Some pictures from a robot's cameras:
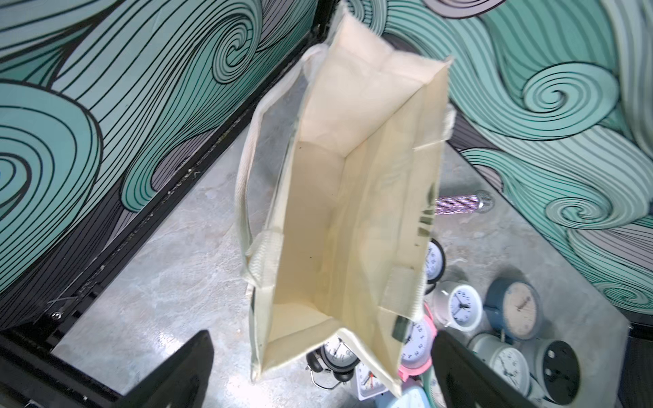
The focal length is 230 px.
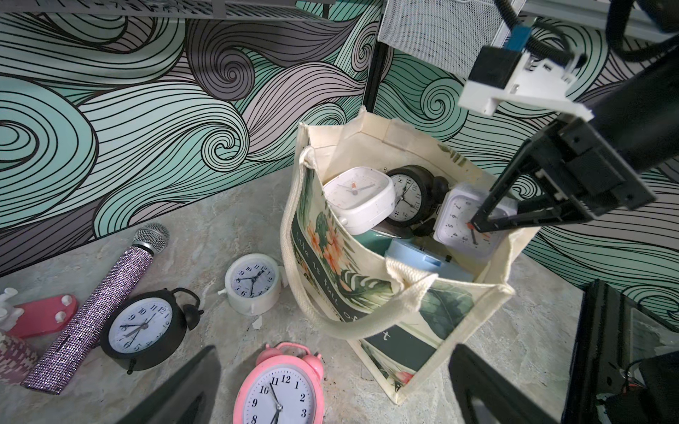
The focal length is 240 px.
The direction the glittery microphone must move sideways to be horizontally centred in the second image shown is right.
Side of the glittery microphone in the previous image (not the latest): right.
